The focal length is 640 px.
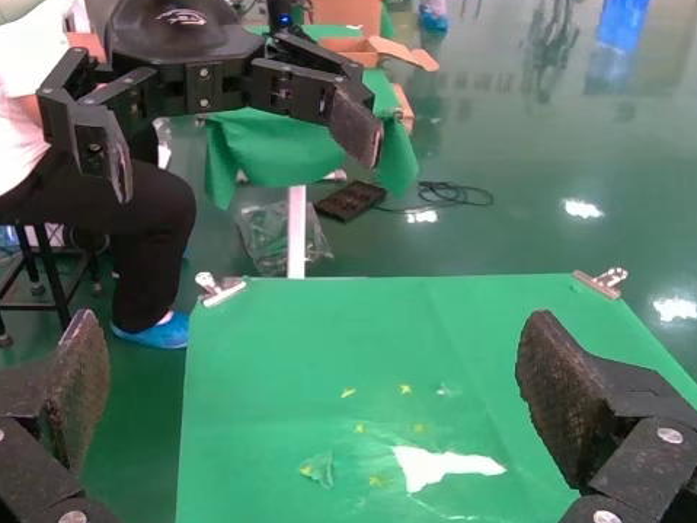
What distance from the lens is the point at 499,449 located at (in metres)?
0.691

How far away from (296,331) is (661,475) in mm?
761

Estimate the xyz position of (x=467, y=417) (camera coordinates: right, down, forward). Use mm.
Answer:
(131, 176, 729)

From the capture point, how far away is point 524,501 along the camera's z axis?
636 millimetres

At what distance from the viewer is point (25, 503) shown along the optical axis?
0.258 ft

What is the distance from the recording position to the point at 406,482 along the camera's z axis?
64.2 centimetres

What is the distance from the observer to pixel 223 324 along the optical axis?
2.787ft

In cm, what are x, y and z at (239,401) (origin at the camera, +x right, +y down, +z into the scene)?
(-12.8, 16.3, 72.5)

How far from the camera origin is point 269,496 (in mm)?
617

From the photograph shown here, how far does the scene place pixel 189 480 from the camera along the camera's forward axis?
0.625m

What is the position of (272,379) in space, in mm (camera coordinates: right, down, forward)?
(-94, 143, 762)

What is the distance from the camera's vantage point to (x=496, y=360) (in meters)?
0.817

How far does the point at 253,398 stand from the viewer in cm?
73.0
